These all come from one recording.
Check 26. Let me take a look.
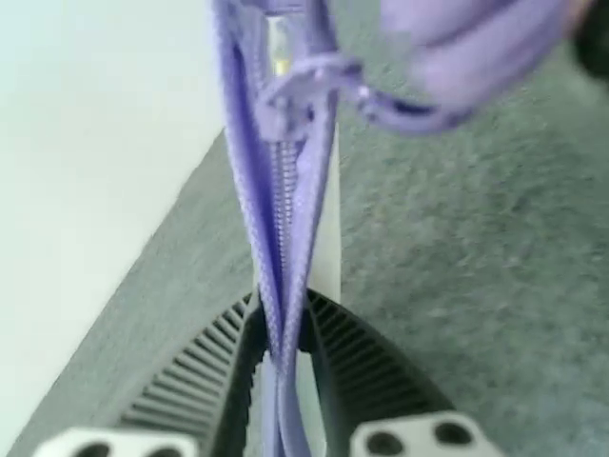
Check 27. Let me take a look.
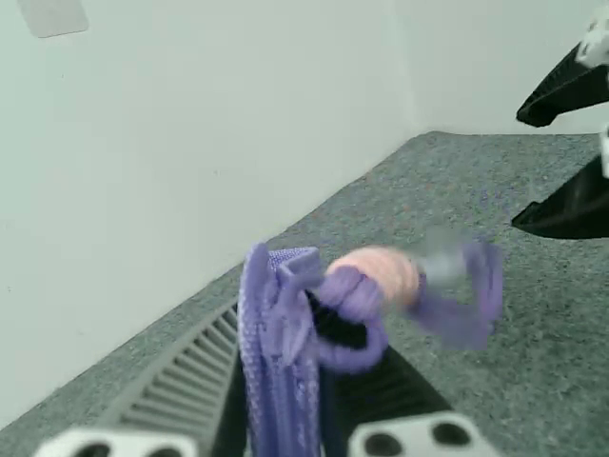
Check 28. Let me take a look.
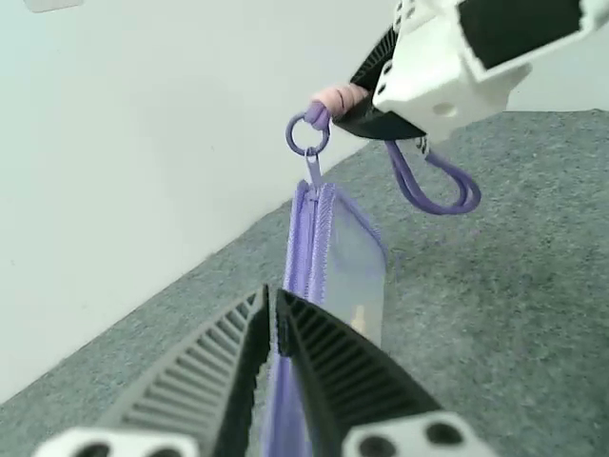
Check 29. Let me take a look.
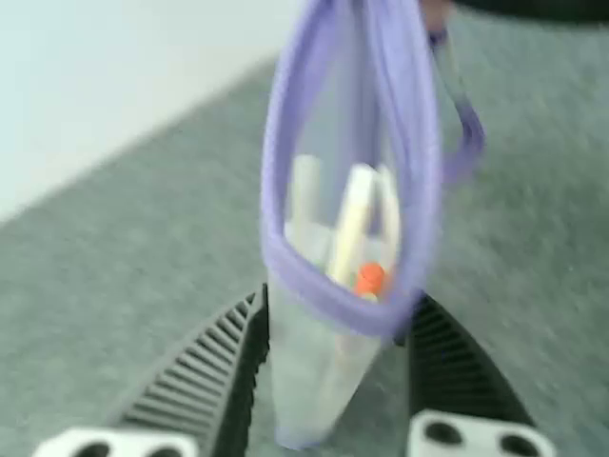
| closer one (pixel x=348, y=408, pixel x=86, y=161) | pixel x=348, y=408 |
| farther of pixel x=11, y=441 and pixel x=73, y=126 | pixel x=73, y=126 |
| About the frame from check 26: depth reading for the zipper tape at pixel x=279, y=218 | 11.2 centimetres |
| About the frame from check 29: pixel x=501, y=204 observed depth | 33.2 centimetres |
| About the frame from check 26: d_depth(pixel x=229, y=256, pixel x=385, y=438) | 35.2 centimetres |
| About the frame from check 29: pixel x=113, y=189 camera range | 44.3 centimetres |
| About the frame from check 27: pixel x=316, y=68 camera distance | 64.3 centimetres |
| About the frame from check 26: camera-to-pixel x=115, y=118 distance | 51.1 centimetres |
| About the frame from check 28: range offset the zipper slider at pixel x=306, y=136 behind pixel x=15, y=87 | 24.8 centimetres |
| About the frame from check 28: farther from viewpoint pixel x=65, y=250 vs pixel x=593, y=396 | pixel x=65, y=250 |
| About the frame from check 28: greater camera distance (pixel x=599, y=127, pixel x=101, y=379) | pixel x=599, y=127 |
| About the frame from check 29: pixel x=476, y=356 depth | 9.5 centimetres |
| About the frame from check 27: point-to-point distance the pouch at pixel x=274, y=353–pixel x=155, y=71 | 48.4 centimetres |
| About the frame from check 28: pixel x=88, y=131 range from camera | 47.9 centimetres |
